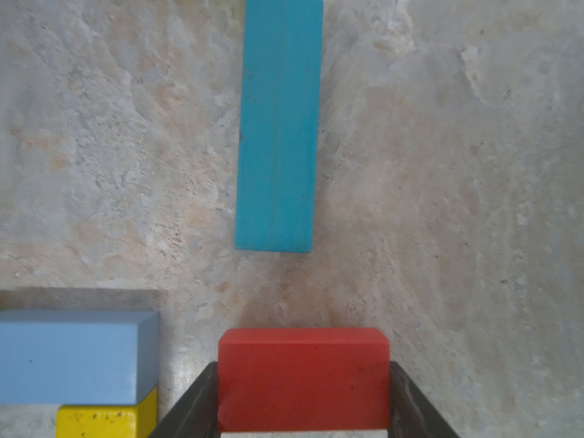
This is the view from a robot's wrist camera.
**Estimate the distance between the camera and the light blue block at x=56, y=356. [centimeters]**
Close to 9.1 centimeters.

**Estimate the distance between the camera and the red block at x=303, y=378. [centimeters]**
Close to 8.1 centimeters.

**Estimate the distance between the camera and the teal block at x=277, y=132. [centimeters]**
Close to 9.5 centimeters.

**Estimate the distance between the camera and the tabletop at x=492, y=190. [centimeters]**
Close to 10.8 centimeters.

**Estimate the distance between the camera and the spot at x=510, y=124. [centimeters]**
Close to 10.9 centimeters.

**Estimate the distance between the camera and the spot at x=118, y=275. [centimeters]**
Close to 10.6 centimeters.

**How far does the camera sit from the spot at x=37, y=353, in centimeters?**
It's roughly 9.1 centimeters from the lens.

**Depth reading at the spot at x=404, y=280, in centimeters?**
10.6 centimeters.

